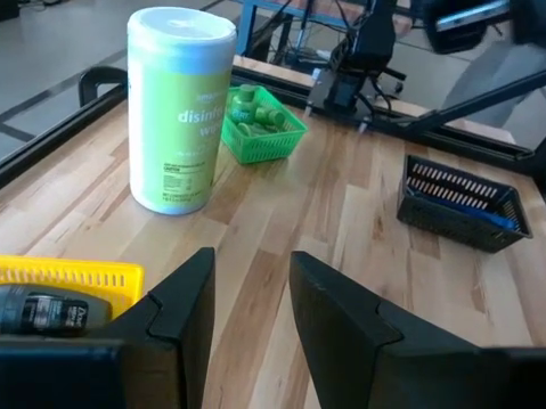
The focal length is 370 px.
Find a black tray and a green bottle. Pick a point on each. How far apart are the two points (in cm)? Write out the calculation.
Black tray: pixel (439, 188), depth ≈ 55.1 cm
Green bottle: pixel (244, 106), depth ≈ 55.2 cm
Difference in the image plane ≈ 31.8 cm
Depth difference = 55.2 - 55.1 = 0.1 cm
Distance = √(difference in the image plane² + depth difference²) = √(31.8² + 0.1²) = 31.8 cm
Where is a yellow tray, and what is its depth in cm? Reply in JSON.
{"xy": [107, 279], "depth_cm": 33.1}
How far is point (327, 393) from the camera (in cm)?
7.9
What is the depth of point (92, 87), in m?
0.654
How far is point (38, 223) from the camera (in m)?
0.424
